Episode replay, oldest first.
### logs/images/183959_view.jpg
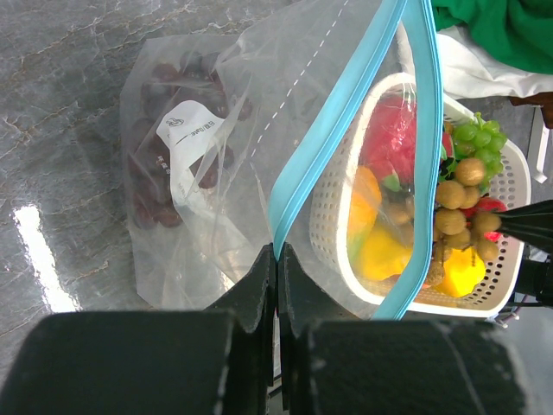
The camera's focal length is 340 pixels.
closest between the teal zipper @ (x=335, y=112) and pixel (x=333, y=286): The teal zipper @ (x=335, y=112).
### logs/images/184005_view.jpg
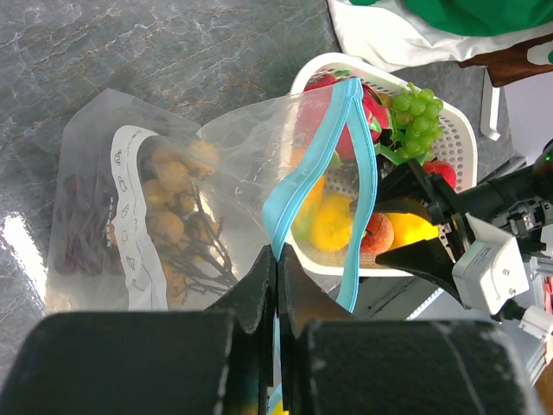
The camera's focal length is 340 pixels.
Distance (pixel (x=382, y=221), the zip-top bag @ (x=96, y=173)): 13.3 in.
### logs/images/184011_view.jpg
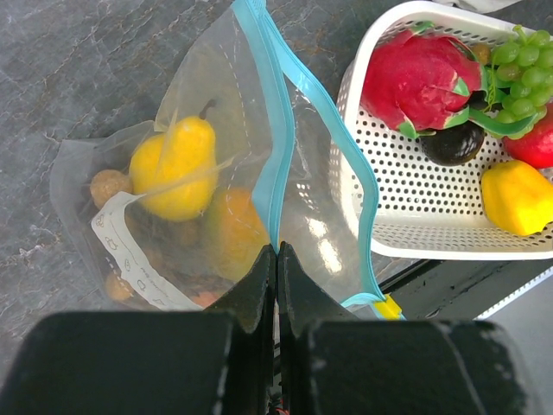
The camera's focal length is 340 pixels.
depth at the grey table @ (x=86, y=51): 12.1 in.
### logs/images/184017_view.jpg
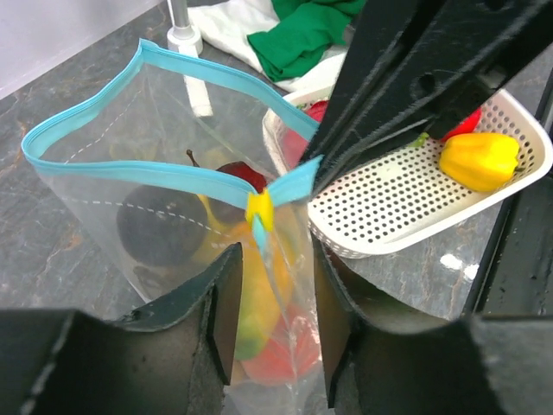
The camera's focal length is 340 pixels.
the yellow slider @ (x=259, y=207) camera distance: 5.0 in.
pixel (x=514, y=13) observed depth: 3.7 in.
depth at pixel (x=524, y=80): 25.0 in.
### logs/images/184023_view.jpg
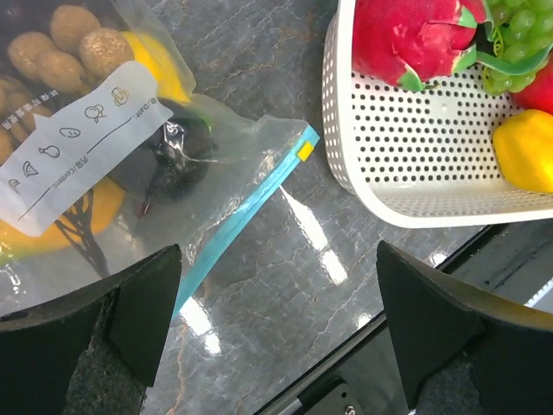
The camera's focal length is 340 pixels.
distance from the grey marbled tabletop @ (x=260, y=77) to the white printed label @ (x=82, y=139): 7.3 in.
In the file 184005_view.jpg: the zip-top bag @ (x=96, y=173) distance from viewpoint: 12.4 in.
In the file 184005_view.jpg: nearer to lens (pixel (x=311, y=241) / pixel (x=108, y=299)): Pixel (x=108, y=299).
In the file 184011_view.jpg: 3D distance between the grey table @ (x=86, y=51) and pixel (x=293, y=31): 8.0 in.
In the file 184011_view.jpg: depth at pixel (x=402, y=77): 12.3 in.
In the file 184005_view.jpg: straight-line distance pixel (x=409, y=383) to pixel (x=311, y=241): 15.1 in.
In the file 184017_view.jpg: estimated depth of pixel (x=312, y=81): 21.5 in.
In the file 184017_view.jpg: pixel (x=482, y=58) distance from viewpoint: 4.3 in.
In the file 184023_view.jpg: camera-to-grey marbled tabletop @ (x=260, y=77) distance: 12.5 in.
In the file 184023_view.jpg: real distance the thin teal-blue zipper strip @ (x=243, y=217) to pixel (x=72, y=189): 4.3 in.
